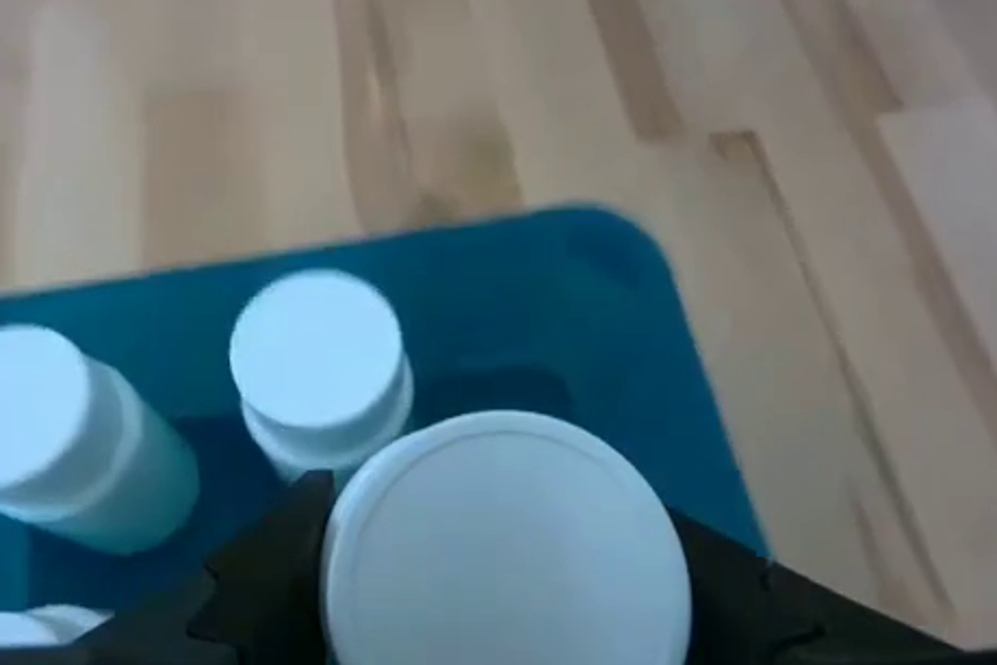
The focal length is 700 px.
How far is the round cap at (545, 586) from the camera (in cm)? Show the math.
Actual size ≈ 3.8 cm
Endpoints: (326, 589), (688, 585)
Apparent size = √((688 − 326)² + (589 − 585)²) = 362 px
Distance from the camera = focal length × actual size / apparent size = 700 × 3.8 / 362 = 7.3 cm
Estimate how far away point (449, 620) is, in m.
0.069
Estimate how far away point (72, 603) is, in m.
0.200
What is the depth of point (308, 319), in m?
0.151
